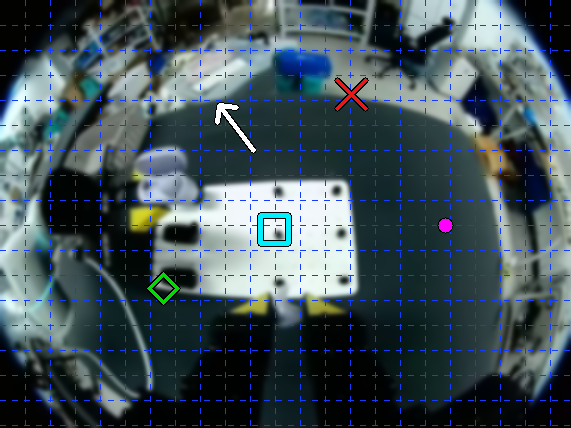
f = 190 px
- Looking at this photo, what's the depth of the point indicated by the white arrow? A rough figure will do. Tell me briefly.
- The depth is 36 cm.
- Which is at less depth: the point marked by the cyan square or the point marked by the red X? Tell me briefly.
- The point marked by the cyan square is closer.
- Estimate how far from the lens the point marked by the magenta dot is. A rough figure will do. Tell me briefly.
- It's 25 cm away.
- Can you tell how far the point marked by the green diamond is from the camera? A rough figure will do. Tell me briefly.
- Estimated at 24 cm.
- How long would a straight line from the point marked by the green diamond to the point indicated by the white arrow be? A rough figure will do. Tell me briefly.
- Straight line: 37 cm.
